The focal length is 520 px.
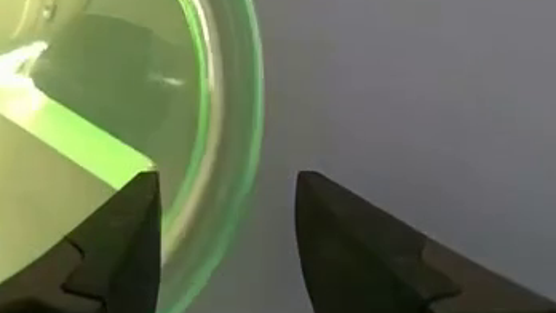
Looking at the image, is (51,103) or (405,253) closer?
(405,253)

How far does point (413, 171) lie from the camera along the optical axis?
0.123 m

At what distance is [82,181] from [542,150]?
0.352 ft

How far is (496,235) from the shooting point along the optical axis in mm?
120

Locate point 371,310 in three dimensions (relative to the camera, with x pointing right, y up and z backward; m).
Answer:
(0.013, -0.022, -0.082)

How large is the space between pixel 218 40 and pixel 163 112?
0.023 m

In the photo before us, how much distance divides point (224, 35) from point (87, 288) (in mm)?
84

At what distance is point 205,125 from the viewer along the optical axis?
0.425ft

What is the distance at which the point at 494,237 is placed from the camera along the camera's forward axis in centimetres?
12.0

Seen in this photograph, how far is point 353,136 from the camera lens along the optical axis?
0.411ft

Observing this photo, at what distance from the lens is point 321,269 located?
9.9 cm

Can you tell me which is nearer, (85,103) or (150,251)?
(150,251)

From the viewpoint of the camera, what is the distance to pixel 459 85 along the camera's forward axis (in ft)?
0.394

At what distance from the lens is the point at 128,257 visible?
0.217 ft

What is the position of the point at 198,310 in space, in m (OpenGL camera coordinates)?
(-0.021, -0.039, -0.134)

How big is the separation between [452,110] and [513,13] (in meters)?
0.023

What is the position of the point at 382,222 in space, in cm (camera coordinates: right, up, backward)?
(1.5, -1.0, -8.3)

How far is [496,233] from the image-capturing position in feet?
0.394

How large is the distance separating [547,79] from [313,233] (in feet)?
0.192

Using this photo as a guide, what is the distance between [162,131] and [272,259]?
0.137ft

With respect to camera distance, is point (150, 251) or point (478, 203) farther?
point (478, 203)
